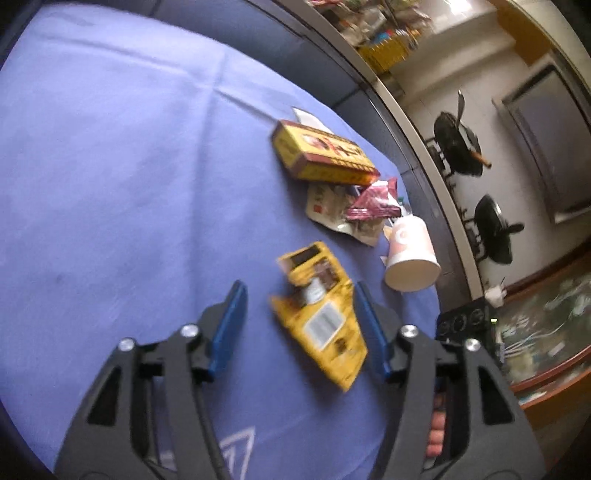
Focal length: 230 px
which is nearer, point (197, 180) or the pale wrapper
The closer one is point (197, 180).
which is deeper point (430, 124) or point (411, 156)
Point (430, 124), by depth.
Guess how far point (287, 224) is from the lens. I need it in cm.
Looks like 17.8 cm.
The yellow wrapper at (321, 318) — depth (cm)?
Maybe 15.5 cm.
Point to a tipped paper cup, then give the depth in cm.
(412, 259), 23.4 cm
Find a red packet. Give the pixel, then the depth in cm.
(375, 201), 21.5 cm
